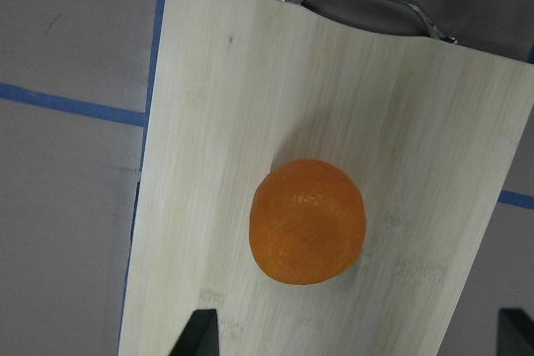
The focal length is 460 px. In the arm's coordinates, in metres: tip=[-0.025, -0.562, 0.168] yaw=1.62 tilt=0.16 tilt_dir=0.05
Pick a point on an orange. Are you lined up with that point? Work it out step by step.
Orange: pixel (308, 218)
Spot straight below the gripper: (341, 217)
Gap right in the picture ≈ -0.018 m
Gap up in the picture ≈ 0.001 m
Picture right, in the arm's axes = (cos(yaw), sin(yaw)) = (cos(1.62), sin(1.62)) = (-0.049, 0.999)
Picture up, in the arm's axes = (-sin(yaw), cos(yaw)) = (-0.999, -0.049)
Move = gap right × picture right + gap up × picture up = -0.018 × (-0.049, 0.999) + 0.001 × (-0.999, -0.049) = (0.000, -0.018) m
Goal = tip + move = (-0.025, -0.562) + (0.000, -0.018) = (-0.025, -0.580) m
Distance to move = √(0.000² + (-0.018)²) = 0.018 m
Lined up (within 0.02 m)? 0.018 < 0.02, so yes
